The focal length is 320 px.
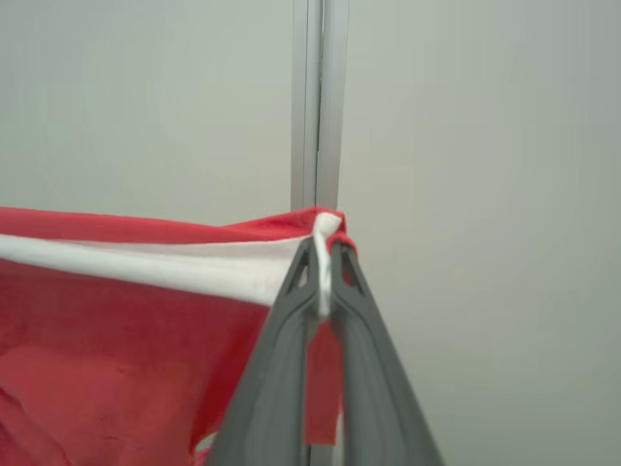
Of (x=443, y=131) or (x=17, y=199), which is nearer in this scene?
(x=443, y=131)

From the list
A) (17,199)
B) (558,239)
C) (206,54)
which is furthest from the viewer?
(17,199)

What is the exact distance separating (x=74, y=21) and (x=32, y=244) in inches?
19.21

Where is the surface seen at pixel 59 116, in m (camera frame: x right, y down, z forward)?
(-0.399, -0.185, 0.509)

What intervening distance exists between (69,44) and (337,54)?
0.404m

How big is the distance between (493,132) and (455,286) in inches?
8.32

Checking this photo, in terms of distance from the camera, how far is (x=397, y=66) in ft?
1.230

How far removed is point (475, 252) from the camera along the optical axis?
0.417 meters

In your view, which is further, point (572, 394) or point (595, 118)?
point (572, 394)

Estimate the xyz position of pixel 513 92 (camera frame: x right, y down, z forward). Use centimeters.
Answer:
(23.8, -16.5, 35.1)

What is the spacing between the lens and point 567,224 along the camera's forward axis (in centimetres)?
37.7

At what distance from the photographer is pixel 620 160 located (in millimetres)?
341

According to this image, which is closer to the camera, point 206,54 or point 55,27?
point 206,54

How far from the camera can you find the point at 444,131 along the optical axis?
382 millimetres

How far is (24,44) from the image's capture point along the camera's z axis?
48.6cm

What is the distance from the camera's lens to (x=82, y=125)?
50.3 centimetres

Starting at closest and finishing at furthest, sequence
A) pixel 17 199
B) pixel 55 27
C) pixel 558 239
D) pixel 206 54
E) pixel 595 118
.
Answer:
pixel 595 118, pixel 558 239, pixel 206 54, pixel 55 27, pixel 17 199

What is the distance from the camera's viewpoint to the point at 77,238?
0.156m

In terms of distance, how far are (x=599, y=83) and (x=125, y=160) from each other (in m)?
0.643

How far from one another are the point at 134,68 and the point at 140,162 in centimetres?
13.3

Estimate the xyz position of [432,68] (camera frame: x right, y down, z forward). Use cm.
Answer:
(14.6, -19.7, 36.5)

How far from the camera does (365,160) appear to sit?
1.371ft

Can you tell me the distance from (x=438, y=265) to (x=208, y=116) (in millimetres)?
386
